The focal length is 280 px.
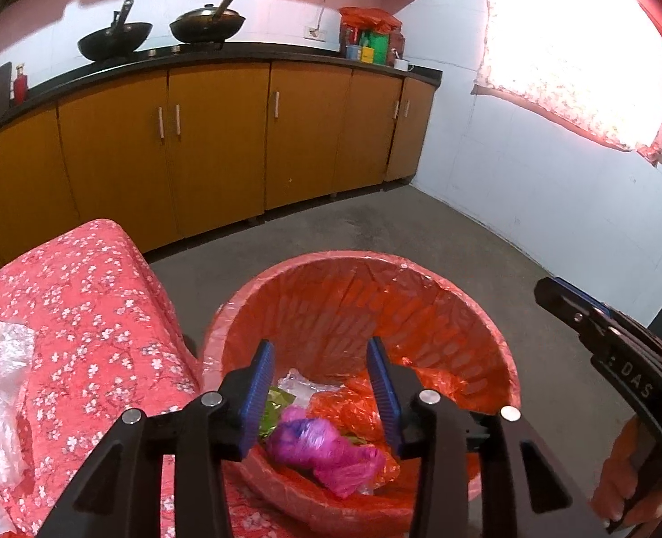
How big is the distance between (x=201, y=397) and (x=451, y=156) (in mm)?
1859

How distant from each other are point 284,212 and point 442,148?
1.106 m

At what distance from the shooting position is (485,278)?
117.0 centimetres

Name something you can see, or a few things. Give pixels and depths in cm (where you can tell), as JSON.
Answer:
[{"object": "pink plastic bag", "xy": [323, 451]}, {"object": "green wrapper", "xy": [273, 411]}, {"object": "red trash bin", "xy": [458, 298], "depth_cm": 28.6}, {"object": "red floral cloth", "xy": [97, 298], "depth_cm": 20.7}]

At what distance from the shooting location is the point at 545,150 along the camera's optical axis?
107.5cm

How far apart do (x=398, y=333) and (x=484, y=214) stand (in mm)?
1546

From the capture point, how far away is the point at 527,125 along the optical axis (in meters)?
1.096

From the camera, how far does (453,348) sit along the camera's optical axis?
0.291m

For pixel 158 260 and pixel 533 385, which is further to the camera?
pixel 158 260

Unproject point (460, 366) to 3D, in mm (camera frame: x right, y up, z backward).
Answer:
(148, -110, -279)

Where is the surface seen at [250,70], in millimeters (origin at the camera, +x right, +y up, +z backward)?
(-277, 702, -767)

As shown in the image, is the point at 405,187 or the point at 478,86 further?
the point at 405,187

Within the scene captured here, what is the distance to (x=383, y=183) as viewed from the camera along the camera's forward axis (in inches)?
70.89

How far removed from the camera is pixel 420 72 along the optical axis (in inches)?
55.93

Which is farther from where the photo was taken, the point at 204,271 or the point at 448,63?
the point at 448,63

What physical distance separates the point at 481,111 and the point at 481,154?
0.273m

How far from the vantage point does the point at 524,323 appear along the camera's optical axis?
97.2cm

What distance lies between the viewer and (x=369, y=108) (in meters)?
1.213
